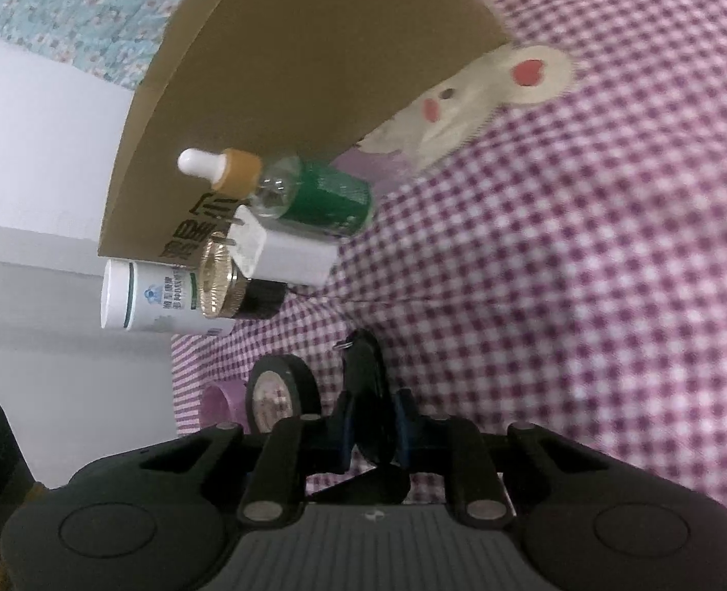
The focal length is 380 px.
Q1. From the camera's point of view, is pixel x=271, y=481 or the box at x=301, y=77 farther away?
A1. box at x=301, y=77

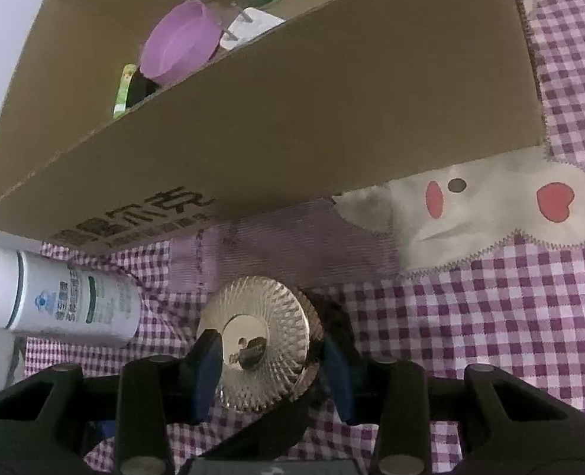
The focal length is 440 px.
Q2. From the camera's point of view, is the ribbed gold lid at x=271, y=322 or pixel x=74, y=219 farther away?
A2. pixel x=74, y=219

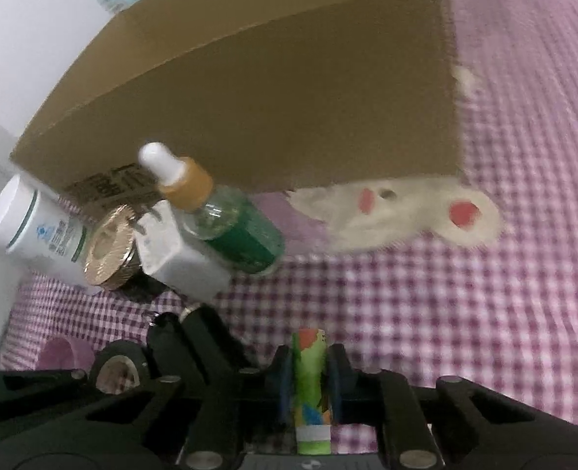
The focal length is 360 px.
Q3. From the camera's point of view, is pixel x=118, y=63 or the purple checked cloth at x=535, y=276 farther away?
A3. pixel x=118, y=63

